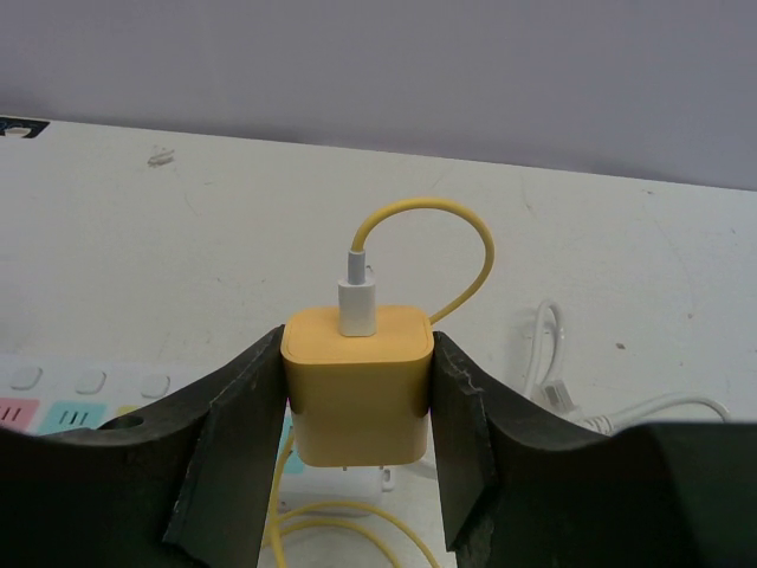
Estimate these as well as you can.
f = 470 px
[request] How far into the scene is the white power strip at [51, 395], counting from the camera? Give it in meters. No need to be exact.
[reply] It's roughly 0.28 m from the lens.
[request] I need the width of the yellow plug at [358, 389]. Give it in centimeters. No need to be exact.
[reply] The yellow plug at [358, 389]: about 4 cm.
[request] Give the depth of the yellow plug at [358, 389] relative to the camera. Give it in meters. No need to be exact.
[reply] Its depth is about 0.13 m.
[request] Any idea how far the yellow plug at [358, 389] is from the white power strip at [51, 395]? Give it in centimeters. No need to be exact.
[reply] roughly 26 cm
